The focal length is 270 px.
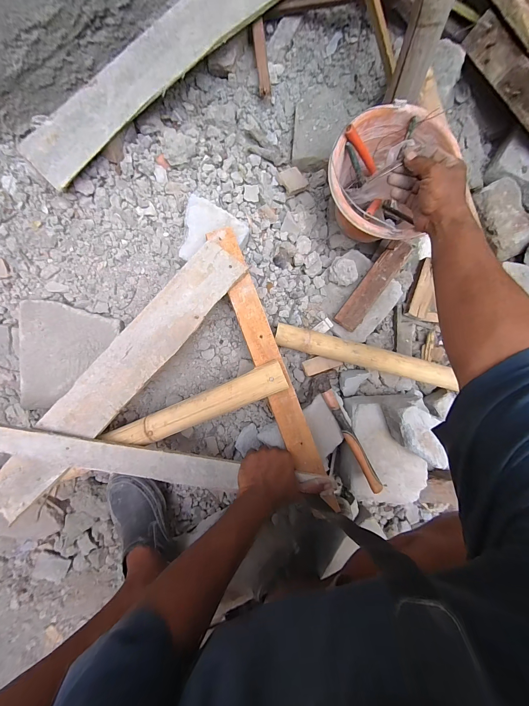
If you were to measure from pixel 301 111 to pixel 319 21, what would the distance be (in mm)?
265

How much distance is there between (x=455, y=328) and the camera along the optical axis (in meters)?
0.36

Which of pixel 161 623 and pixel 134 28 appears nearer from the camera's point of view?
pixel 161 623

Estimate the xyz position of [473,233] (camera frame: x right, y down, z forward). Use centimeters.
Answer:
(29.6, -16.9, 37.7)

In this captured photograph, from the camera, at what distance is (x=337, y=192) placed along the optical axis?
0.53 m

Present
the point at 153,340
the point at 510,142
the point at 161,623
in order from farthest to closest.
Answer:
the point at 510,142 > the point at 153,340 > the point at 161,623

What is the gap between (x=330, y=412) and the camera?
61.0cm

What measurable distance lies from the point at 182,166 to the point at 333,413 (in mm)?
683

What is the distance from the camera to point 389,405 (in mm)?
579

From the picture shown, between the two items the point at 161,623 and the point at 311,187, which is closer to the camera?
the point at 161,623

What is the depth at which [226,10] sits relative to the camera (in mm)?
607

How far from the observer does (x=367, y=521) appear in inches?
25.85

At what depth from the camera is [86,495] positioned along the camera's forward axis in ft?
2.03

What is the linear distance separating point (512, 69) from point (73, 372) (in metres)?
1.17

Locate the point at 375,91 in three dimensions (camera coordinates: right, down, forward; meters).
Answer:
(0.302, -0.709, 0.725)

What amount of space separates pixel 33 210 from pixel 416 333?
39.25 inches

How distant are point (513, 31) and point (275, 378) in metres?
0.87

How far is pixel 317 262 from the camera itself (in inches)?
26.85

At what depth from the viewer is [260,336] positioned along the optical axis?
545 mm

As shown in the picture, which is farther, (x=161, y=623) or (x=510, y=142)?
(x=510, y=142)

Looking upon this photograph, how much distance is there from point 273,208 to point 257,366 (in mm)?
434

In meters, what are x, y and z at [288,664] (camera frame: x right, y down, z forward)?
(0.019, 0.252, 0.216)

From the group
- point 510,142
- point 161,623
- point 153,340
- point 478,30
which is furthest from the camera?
point 510,142
